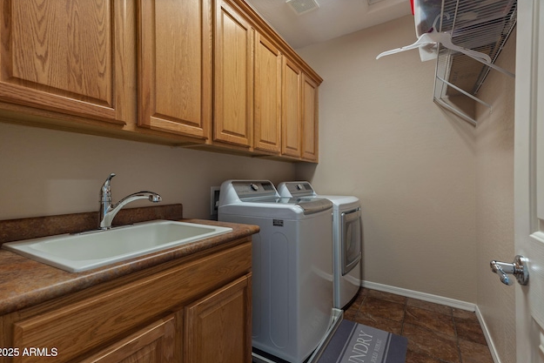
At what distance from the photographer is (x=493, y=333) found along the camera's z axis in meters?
1.50

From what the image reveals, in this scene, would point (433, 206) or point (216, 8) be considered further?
point (433, 206)

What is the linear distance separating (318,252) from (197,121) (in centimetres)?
109

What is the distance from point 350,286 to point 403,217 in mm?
851

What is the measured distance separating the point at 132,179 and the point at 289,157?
52.4 inches

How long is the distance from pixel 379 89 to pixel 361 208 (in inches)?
48.3

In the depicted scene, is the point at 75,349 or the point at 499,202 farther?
the point at 499,202

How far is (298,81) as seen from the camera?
2326 mm

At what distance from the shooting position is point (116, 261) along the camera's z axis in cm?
69

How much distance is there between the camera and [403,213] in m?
2.32

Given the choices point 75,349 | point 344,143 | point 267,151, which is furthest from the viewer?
point 344,143

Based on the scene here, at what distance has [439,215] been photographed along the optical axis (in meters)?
2.17

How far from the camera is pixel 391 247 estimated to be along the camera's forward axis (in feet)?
7.79

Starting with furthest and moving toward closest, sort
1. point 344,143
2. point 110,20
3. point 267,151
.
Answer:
1. point 344,143
2. point 267,151
3. point 110,20

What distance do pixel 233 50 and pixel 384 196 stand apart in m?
1.90

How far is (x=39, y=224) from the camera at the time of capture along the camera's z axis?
39.0 inches

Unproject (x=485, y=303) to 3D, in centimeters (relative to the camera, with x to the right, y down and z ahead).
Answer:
(155, 88, 173)

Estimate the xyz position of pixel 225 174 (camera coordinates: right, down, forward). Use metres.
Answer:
(-0.37, -0.06, 1.96)

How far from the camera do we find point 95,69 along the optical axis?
91 centimetres

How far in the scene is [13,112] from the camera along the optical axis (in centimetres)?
79

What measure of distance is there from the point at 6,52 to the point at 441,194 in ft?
9.09

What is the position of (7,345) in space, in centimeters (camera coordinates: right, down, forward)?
(-54, 33, 49)

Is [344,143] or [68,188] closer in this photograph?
[68,188]
